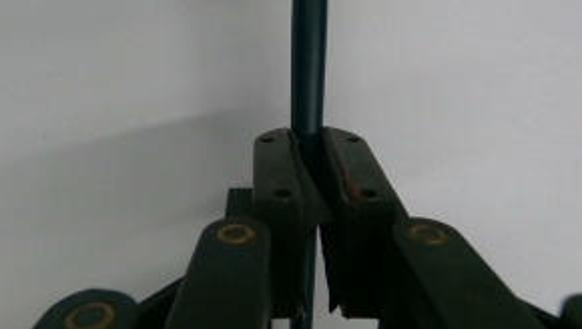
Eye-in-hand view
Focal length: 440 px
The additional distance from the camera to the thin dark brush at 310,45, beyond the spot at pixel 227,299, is 3 centimetres.
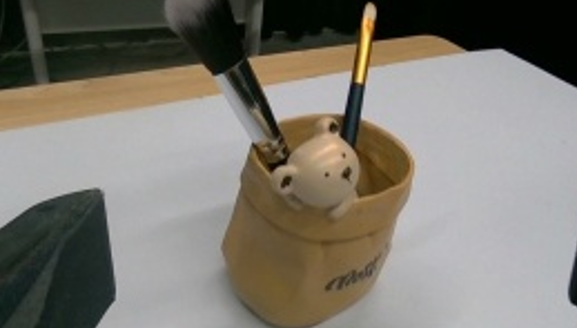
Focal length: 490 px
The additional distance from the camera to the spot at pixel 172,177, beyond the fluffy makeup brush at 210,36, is 14 centimetres.
